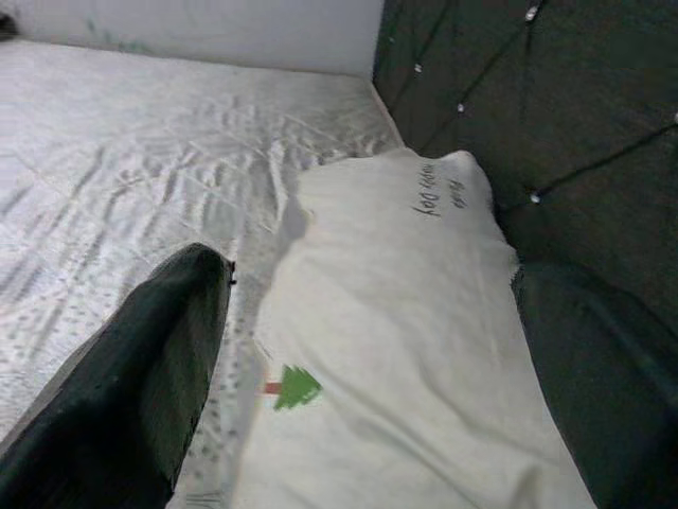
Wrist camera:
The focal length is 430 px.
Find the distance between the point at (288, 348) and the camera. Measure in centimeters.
38.7 cm

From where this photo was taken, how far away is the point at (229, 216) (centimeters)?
72.8 cm

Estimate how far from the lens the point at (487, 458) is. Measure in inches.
11.4 in

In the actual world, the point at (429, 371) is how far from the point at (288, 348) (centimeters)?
12.6 cm

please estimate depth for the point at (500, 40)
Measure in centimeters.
63.2 cm

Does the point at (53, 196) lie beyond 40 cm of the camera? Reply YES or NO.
YES

